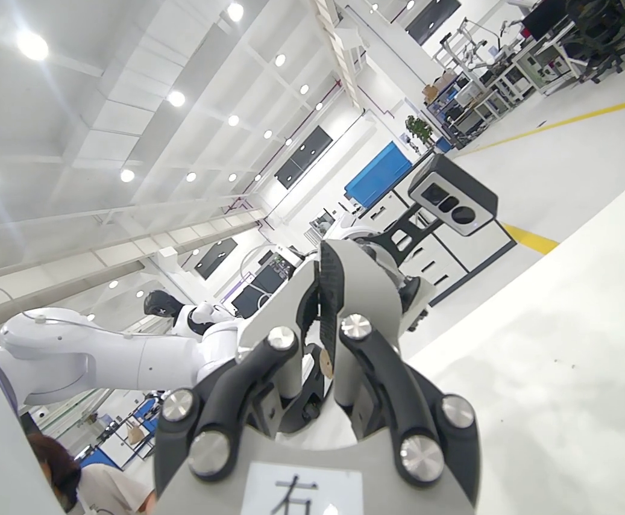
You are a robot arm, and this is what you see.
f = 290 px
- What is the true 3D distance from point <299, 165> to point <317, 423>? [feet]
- approx 18.6 ft
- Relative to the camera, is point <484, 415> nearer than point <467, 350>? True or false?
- True.
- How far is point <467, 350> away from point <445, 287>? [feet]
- roughly 6.0 ft
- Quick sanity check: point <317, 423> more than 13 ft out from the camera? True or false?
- False.
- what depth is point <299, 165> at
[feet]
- 21.7 ft from the camera.
